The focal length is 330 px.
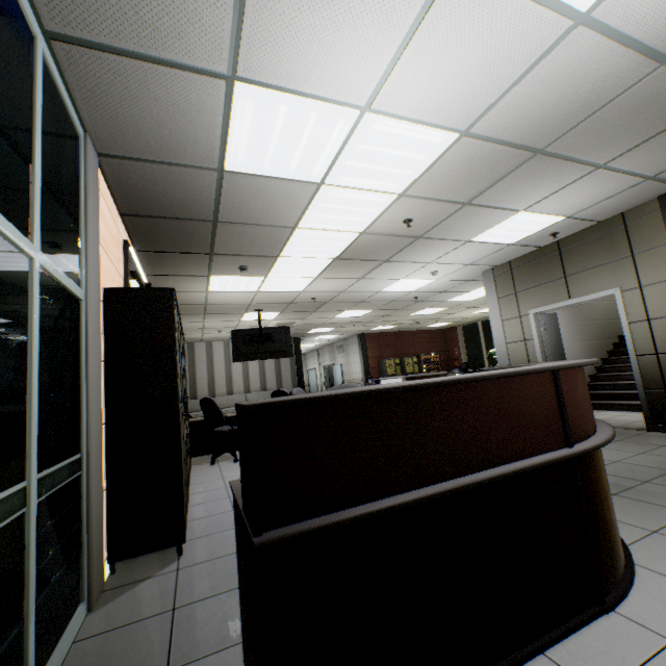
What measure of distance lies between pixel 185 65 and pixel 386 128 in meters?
1.55

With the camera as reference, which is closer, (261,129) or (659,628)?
(659,628)

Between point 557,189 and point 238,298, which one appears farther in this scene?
point 238,298

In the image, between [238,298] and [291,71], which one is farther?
[238,298]

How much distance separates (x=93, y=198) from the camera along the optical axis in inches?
101

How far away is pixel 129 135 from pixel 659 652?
4.26m

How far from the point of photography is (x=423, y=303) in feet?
33.9

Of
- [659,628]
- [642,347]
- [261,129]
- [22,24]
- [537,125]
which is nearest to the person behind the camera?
[659,628]

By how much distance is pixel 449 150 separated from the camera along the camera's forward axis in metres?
3.19

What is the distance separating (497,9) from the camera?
1961 mm

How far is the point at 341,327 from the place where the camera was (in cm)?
1335

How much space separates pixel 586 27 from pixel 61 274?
3594mm

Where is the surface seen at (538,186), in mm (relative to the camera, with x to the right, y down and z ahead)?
(2498, -1777, 4047)

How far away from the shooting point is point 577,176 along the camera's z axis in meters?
3.91

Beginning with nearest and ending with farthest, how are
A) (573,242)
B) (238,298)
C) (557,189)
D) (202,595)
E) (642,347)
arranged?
(202,595), (557,189), (642,347), (573,242), (238,298)

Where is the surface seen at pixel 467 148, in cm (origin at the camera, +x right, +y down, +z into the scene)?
(129, -176, 318)

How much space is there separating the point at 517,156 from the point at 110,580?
5.11 meters

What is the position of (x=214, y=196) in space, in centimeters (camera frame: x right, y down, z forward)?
(-124, -144, 350)

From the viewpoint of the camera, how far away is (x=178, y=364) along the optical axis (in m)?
3.10

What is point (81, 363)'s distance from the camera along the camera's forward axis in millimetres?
2246

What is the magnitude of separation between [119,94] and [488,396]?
295cm

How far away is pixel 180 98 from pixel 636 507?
459 centimetres

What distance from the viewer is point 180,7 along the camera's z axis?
1.77m
